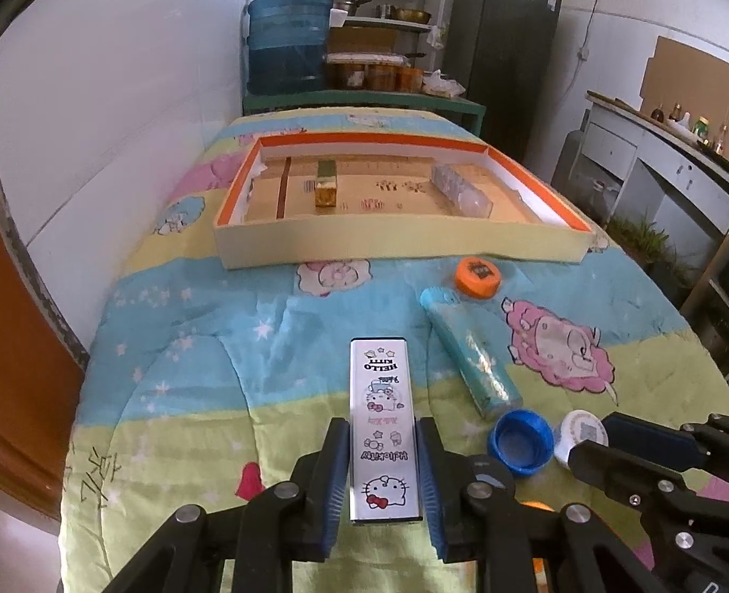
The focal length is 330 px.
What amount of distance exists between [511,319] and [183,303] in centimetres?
20.5

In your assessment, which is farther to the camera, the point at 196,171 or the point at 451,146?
the point at 451,146

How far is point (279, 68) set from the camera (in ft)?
2.756

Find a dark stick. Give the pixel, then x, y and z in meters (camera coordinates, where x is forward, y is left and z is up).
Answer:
(282, 190), at (0.288, 0.076, 0.099)

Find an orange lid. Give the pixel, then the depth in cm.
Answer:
(477, 276), 20.1 cm

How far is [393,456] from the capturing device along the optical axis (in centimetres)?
10.5

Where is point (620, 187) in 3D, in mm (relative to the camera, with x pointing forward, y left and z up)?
(1079, -1116, 539)

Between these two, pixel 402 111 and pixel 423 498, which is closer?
pixel 423 498

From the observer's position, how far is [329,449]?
94 millimetres

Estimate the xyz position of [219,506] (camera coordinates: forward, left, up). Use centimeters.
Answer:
(10.1, 5.9, -8.0)

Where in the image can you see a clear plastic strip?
(463, 190)

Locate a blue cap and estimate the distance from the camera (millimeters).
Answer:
(522, 441), 128 millimeters

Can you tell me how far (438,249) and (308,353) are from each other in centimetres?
12.1

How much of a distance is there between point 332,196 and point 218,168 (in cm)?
19.7

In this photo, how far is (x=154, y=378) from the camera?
0.143 metres

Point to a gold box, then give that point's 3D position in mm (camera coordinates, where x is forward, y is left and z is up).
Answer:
[327, 190], at (263, 31, 88)

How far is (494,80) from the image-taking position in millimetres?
1662

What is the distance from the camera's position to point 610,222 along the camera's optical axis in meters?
1.107

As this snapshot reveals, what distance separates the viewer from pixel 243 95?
0.848m

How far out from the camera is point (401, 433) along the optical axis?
11.1 centimetres

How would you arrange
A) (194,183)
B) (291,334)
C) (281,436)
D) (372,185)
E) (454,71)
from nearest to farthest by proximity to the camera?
(281,436) → (291,334) → (372,185) → (194,183) → (454,71)

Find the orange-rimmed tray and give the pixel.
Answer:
[388, 241]

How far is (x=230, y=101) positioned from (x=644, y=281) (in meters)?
0.886
